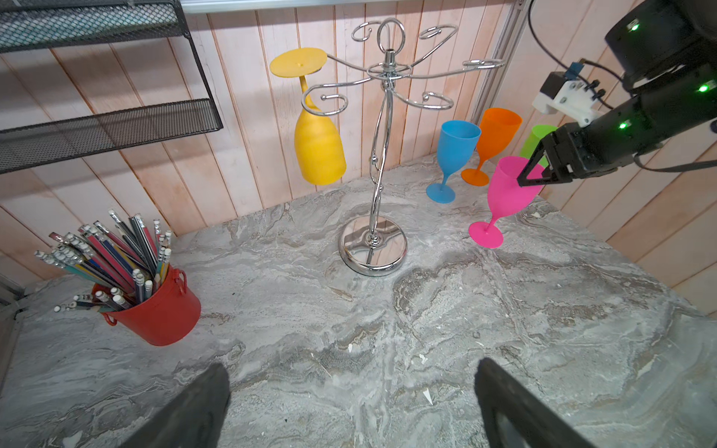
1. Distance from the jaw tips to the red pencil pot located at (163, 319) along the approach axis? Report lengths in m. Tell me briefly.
0.221 metres along the approach axis.
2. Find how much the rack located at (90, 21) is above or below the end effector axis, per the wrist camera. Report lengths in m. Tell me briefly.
Roughly 0.152 metres up.
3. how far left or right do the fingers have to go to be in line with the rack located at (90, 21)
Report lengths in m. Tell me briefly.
For the rack located at (90, 21): 0.260 metres left.
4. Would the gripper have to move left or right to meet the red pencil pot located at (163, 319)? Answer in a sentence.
The answer is left.
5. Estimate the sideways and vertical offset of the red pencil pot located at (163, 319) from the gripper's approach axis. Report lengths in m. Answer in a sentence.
Go 0.276 metres left and 0.189 metres down.
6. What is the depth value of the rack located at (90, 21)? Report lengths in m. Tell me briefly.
Estimated at 0.255 metres.
